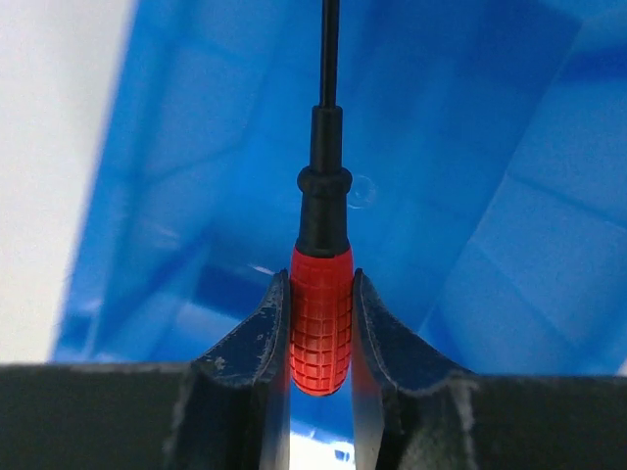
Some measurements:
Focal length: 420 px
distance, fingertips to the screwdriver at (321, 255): 3 cm
